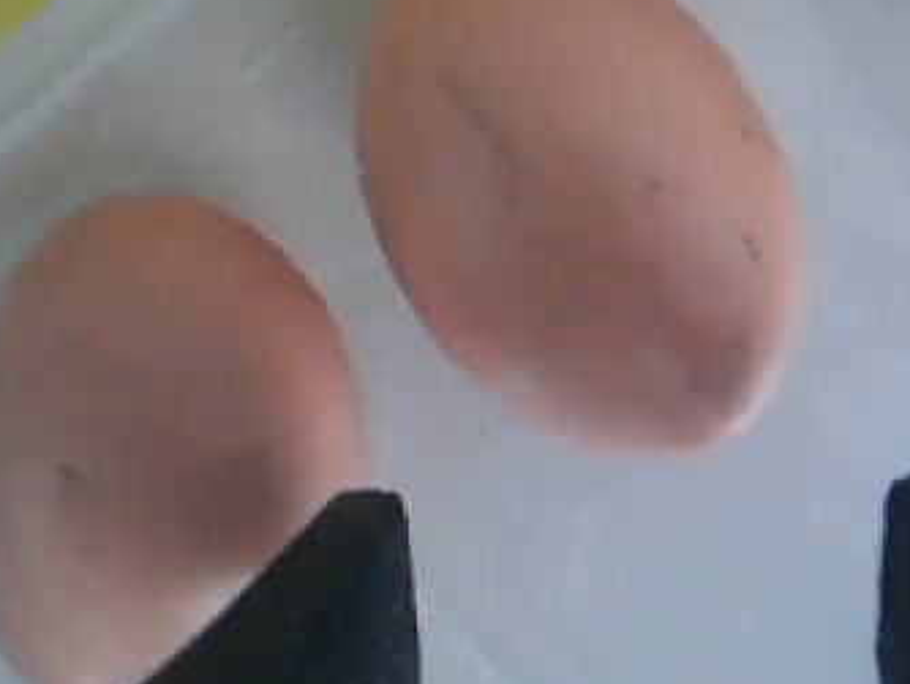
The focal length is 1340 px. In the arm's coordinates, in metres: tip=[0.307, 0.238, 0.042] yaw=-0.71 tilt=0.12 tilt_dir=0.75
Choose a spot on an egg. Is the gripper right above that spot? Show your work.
Egg: at (573, 222)
Spot straight below the gripper: (628, 369)
Offset right in the image ≈ -0.008 m
Offset up in the image ≈ 0.029 m
Image right, in the arm's axes = (cos(yaw), sin(yaw)) = (cos(-0.71), sin(-0.71)) = (0.758, -0.652)
Image up, in the arm's axes = (-sin(yaw), cos(yaw)) = (0.652, 0.758)
Move = offset right × image right + offset up × image up = -0.008 × (0.758, -0.652) + 0.029 × (0.652, 0.758) = (0.013, 0.027) m
Goal = tip + move = (0.307, 0.238) + (0.013, 0.027) = (0.320, 0.265) m
Distance to move = √(0.013² + 0.027²) = 0.030 m
Lined up (within 0.02 m)? 0.030 ≥ 0.02, so no
